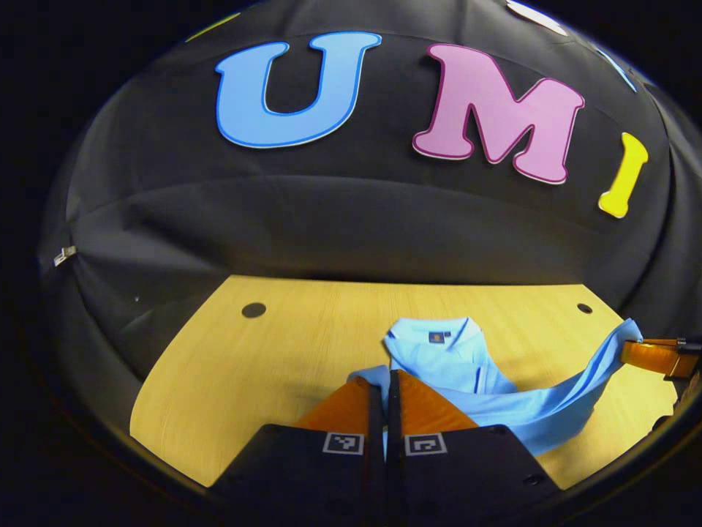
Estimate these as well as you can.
1. Find the distance between pixel 331,334 and the camera.
Estimated at 42.0 cm.
2. Say how much deeper pixel 185,249 sits than the pale wooden table seen at 250,366.
Pixel 185,249 is farther by 13.8 cm.
3. For this image, determine the depth of pixel 512,250.
44.0 cm, roughly.
4. Not the pixel distance, the real one: how far is pixel 316,393 from the light blue shirt seen at 455,359?
22.8 cm
5. Find the distance between pixel 331,334 and the pale wooden table seen at 250,366.
Estimated: 16.7 cm.
6. Find which of pixel 565,291 and the light blue shirt seen at 455,359 lies farther from the camera.
It's pixel 565,291.
7. Compared with pixel 275,421, is pixel 316,393 farther from the camera? Answer yes or no.
Yes.
8. distance camera pixel 365,361
Maybe 35.8 cm.
